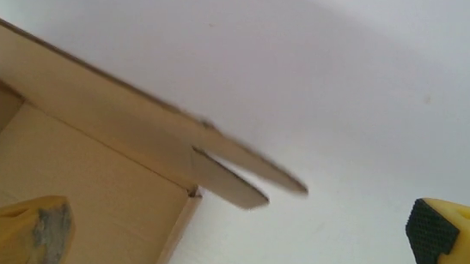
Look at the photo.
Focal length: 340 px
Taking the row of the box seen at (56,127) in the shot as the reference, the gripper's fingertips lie below it.
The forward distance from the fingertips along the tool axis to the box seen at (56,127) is 0.14 m.
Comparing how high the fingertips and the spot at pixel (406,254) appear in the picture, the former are higher.
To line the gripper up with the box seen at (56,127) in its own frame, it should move 0.14 m to the left and 0.06 m down.
